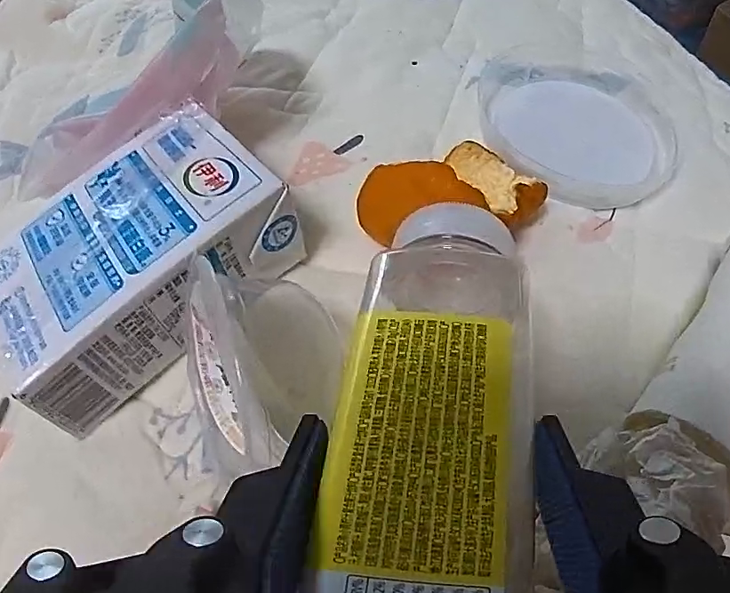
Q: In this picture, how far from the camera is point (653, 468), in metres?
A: Around 0.107 m.
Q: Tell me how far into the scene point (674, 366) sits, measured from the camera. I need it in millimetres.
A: Around 127 mm.
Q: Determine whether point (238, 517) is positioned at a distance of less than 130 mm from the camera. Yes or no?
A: Yes.
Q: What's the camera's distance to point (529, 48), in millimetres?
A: Around 257 mm.
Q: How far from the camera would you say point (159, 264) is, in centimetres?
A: Around 15.0 cm.
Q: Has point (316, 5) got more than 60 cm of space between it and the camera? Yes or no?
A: No.
